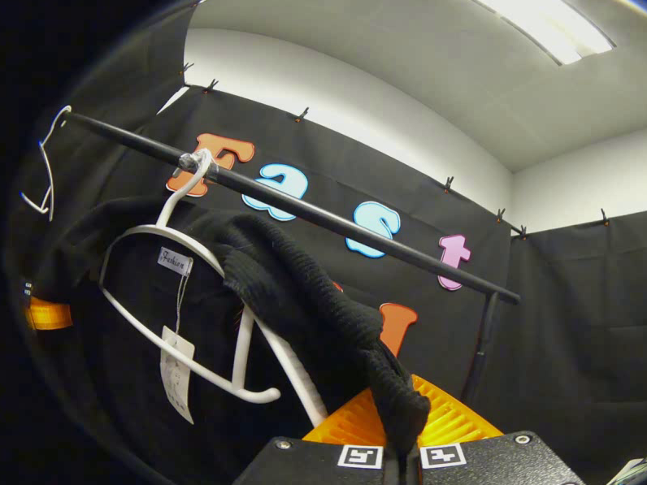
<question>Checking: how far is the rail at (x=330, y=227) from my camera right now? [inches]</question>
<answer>The rail at (x=330, y=227) sits about 9.2 inches away.</answer>
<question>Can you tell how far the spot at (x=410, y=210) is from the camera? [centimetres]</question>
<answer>It's about 101.6 centimetres away.</answer>
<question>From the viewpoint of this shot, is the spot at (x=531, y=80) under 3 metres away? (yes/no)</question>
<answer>Yes.</answer>
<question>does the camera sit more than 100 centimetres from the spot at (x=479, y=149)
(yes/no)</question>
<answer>Yes.</answer>
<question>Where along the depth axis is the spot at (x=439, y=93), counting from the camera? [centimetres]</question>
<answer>204.6 centimetres, roughly.</answer>
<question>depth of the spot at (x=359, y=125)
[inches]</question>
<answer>Maybe 79.4 inches.</answer>
